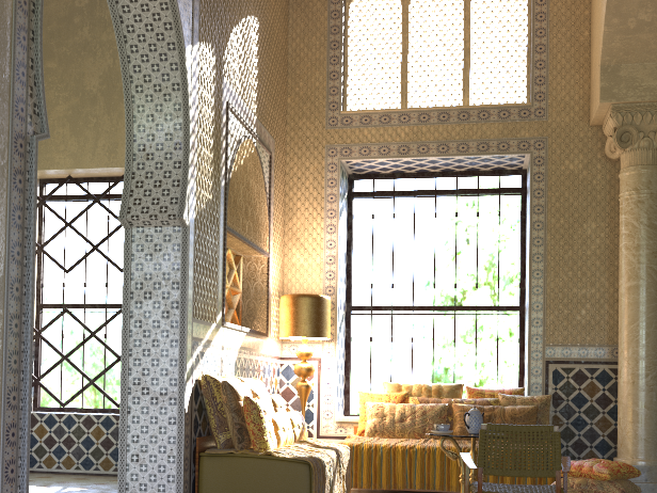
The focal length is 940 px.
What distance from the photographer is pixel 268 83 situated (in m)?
13.7

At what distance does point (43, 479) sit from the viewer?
13772mm

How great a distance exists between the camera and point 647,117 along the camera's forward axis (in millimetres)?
13145

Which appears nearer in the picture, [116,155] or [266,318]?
[266,318]

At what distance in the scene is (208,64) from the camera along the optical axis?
10.7 meters

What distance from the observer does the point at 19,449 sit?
6.01 meters

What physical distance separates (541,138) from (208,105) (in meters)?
5.77

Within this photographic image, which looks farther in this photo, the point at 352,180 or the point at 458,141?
the point at 352,180

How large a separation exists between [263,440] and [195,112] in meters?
3.54

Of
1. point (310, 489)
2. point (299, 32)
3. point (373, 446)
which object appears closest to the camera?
point (310, 489)

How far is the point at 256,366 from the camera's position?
1279cm

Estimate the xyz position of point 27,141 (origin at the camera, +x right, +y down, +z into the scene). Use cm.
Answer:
(-200, -70, 629)

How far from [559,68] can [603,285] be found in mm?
3241

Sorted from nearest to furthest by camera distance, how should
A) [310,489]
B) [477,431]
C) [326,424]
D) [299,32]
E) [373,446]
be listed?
[310,489]
[477,431]
[373,446]
[326,424]
[299,32]

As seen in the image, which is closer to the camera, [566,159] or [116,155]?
[566,159]

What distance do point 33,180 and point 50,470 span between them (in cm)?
969

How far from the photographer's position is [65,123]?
1559cm

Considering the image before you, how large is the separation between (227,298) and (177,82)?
3515mm

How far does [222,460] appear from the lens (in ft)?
31.8

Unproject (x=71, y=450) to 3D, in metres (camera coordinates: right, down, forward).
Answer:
(-4.13, 3.27, 14.74)

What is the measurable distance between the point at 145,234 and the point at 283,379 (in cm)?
523

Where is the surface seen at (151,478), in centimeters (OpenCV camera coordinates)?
(-180, 236, 939)

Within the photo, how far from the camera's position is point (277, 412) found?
1125 centimetres
